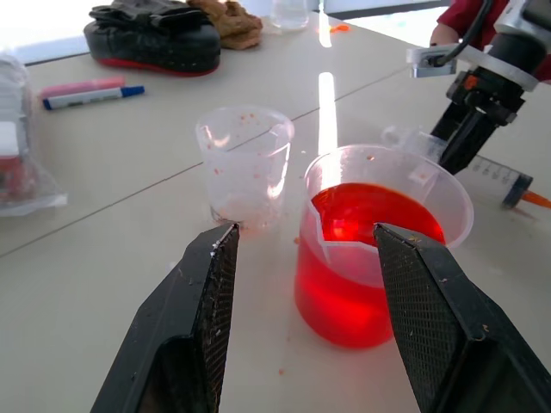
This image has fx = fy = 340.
Question: distance point (216, 219) and point (126, 47)
Answer in centimetres. Leave out the unit.
Answer: 37.6

Question: point (48, 239) further than 63 centimeters from cam
Answer: No.

Question: From this vantage point, how far off is point (253, 18)? Answer in centimetres. Leave out the unit.
Answer: 67.4

Question: the depth at point (241, 226)? Answer in centimetres. Leave out the unit.
Answer: 29.9

Question: how much further is point (136, 15) than point (216, 219) from the cam
Answer in centimetres. Leave out the unit.
Answer: 19.4

Question: Estimate how far from the lens point (92, 15) is. Answer in centimetres. Leave out the unit.
Answer: 53.4

Question: I want to know how far point (126, 47) is from the camera. Answer in centimetres. Leave out the unit.
Answer: 51.8

Question: distance point (92, 15) and point (136, 15)
Answer in centimetres. Leave out the unit.
Answer: 9.1

